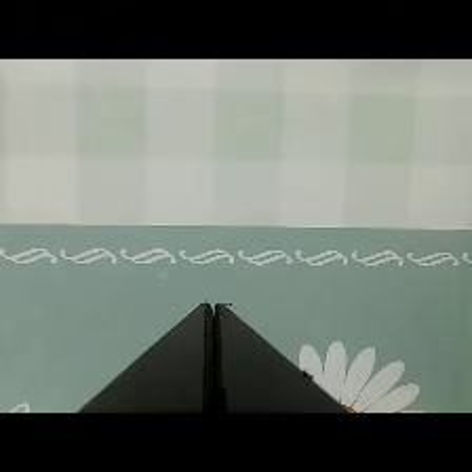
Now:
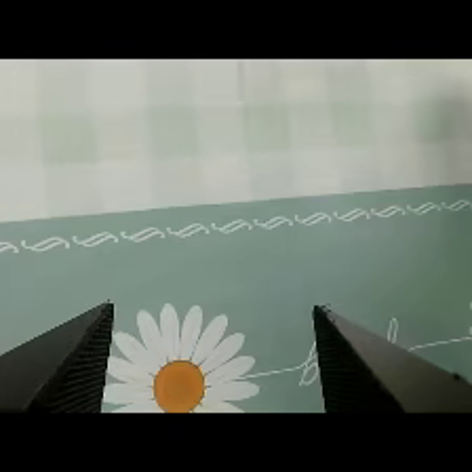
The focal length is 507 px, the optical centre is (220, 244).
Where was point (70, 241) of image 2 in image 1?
[235, 255]
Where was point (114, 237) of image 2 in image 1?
[288, 257]
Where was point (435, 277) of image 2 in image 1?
out of view
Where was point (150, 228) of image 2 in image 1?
[332, 251]
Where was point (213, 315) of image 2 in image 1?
[388, 360]
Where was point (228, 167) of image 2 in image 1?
[444, 182]
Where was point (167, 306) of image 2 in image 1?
[337, 344]
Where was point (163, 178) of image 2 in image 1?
[359, 189]
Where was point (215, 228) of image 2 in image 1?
[412, 259]
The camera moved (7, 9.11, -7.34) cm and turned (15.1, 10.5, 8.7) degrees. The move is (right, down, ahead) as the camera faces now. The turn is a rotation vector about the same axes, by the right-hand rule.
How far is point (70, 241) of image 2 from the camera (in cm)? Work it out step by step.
In image 1: (235, 255)
Lens distortion: small
With the camera's turn undone = (235, 255) rotated by (-15.1, -10.5, -8.7) degrees = (152, 398)
Disparity in y = 398 - 241 = 157 px
Pixels from centre = 398 - 244 = 154 px
Depth = (focal length · move down - pixels from centre · move ahead) / disparity = (507 · 9.11 - 154 · (-7.34)) / 157 = (4618.77 - (-1130.36)) / 157 = 5749.13 / 157 = 36.6 cm
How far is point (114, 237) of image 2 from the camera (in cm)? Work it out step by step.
In image 1: (288, 257)
Lens distortion: small
With the camera's turn undone = (288, 257) rotated by (-15.1, -10.5, -8.7) degrees = (207, 390)
Disparity in y = 390 - 237 = 153 px
Pixels from centre = 390 - 244 = 146 px
Depth = (focal length · move down - pixels from centre · move ahead) / disparity = (507 · 9.11 - 146 · (-7.34)) / 153 = (4618.77 - (-1071.64)) / 153 = 5690.41 / 153 = 37.2 cm
